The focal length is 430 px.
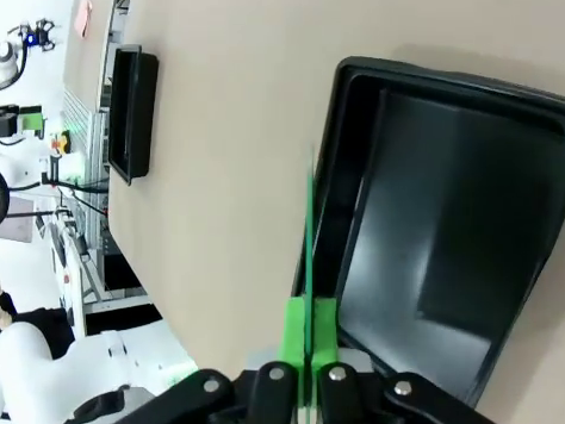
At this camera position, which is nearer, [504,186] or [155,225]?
[504,186]

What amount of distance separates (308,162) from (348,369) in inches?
8.38

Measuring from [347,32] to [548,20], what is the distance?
0.446 feet

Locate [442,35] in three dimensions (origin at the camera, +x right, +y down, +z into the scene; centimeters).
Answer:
(8.6, -9.6, 20.5)

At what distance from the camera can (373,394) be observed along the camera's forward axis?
0.10m

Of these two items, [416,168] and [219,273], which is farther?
[219,273]

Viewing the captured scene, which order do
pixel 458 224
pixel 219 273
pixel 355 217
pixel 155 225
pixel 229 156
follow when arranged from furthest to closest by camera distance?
1. pixel 155 225
2. pixel 219 273
3. pixel 229 156
4. pixel 355 217
5. pixel 458 224

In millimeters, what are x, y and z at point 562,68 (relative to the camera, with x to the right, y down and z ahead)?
(126, -65, 155)

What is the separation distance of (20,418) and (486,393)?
26.51 inches

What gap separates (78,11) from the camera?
190.2 cm

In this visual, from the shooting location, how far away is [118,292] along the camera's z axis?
208.6 centimetres

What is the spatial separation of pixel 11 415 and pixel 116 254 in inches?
52.61

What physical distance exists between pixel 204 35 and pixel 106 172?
1.38 meters

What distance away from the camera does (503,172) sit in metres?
0.18

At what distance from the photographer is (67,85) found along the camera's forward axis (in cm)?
209.9

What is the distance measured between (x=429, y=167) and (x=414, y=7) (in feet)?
0.31

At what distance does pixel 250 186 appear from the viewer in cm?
36.4

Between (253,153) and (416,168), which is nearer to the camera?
(416,168)

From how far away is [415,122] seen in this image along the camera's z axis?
0.735 ft

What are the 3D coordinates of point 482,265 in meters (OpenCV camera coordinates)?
(0.100, 0.027, 0.197)

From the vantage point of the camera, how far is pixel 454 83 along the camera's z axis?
6.75 inches

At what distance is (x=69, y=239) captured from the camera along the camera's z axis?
1.85 m

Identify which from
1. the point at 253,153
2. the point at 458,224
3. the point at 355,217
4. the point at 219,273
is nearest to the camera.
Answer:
the point at 458,224
